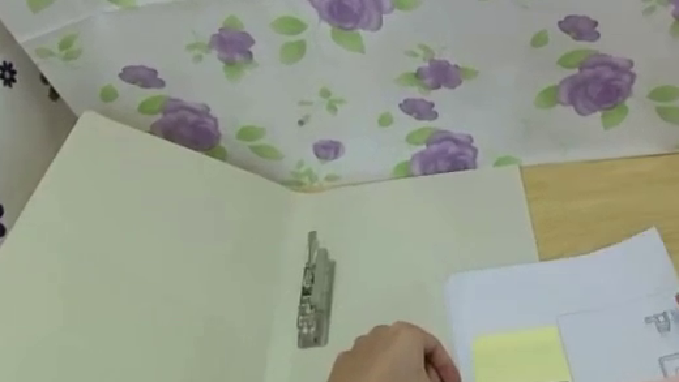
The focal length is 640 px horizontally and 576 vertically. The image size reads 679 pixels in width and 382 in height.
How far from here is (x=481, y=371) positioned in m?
0.574

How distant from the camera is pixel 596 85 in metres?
0.631

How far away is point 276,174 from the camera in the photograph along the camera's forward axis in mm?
784

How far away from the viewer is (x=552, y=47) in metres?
0.600

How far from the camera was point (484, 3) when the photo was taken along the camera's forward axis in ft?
1.869

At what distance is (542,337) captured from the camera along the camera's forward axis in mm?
580

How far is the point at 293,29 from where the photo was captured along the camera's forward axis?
0.626 metres

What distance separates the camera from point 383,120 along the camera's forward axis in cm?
70.6
